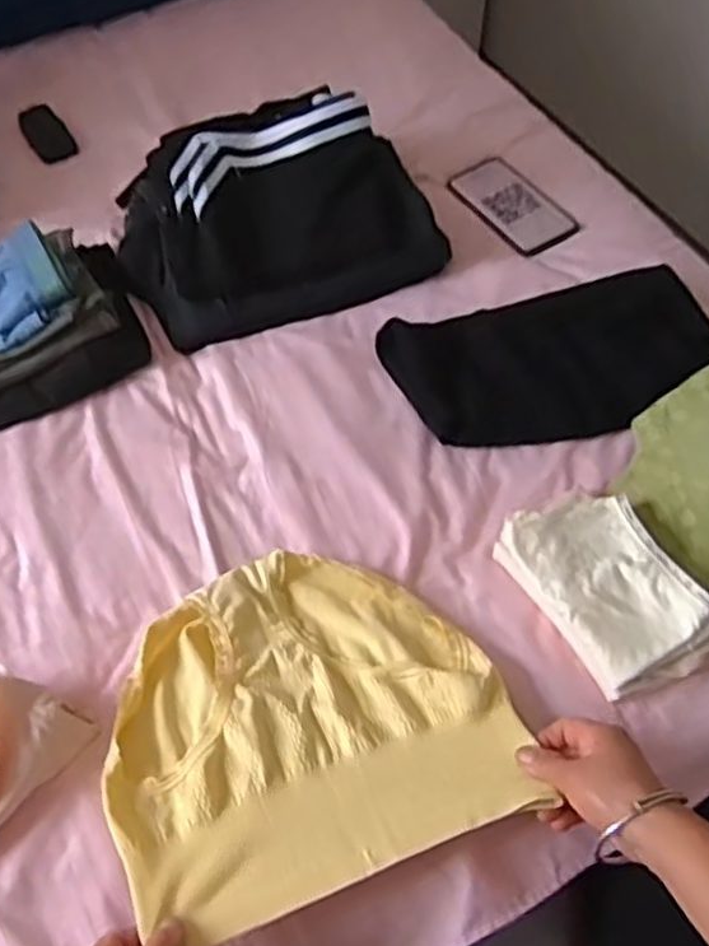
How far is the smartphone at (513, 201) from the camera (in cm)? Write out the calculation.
Edges: (470, 167), (557, 245)
True span parallel to the image plane ≈ 13.7 cm
Span in pixels = sqrt((557 - 470)^2 + (245 - 167)^2) = 117 px
Focal length ≈ 820 px
Distance = focal length * true span / span in pixels = 820 * 13.7 / 117 = 96.0 cm
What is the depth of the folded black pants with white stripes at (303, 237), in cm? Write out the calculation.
Edges: (118, 266), (413, 180)
True span parallel to the image plane ≈ 33.4 cm
Span in pixels = sqrt((413 - 118)^2 + (266 - 180)^2) = 307 px
Distance = focal length * true span / span in pixels = 820 * 33.4 / 307 = 89.2 cm
